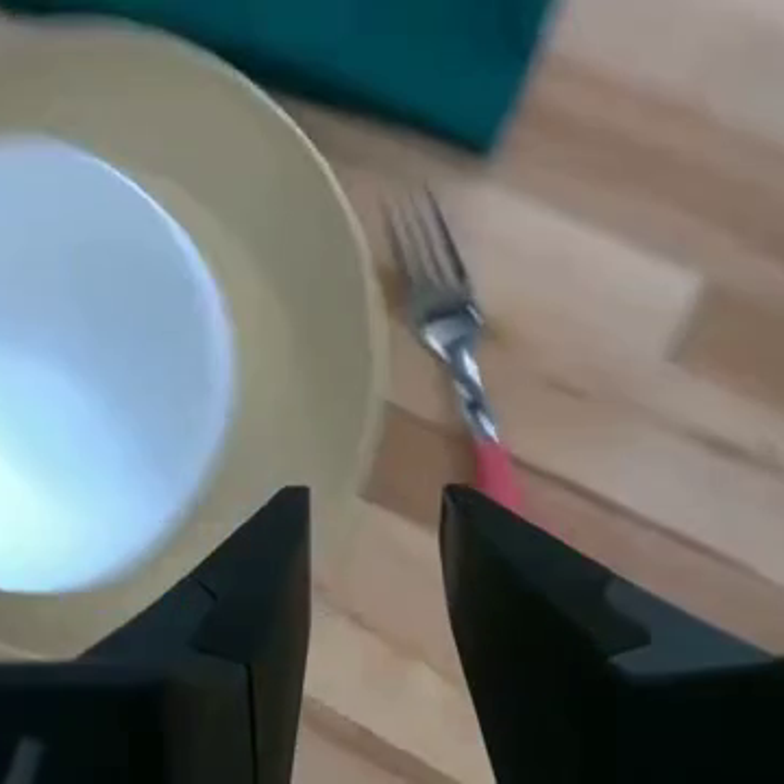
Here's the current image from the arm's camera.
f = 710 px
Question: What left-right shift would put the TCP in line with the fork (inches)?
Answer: right 1.6

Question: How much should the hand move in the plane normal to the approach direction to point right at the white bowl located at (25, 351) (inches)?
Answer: left 5.5 and down 1.4

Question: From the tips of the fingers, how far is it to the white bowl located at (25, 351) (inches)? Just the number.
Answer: 9.9

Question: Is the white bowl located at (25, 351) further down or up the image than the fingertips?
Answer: up

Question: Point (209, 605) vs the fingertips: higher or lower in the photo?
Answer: lower

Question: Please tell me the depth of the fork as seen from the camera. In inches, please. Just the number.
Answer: 11.2

